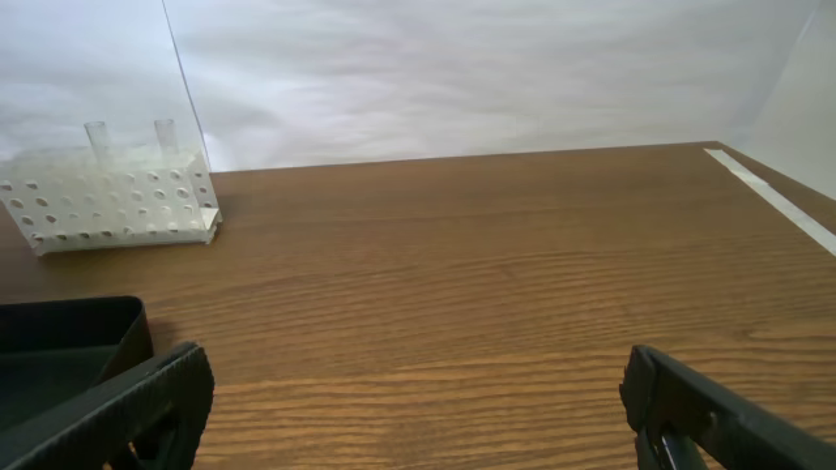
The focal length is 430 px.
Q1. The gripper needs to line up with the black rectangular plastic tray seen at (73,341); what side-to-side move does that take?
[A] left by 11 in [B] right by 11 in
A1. A

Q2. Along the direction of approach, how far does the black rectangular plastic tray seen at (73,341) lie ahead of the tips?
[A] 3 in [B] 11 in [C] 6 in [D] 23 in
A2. C

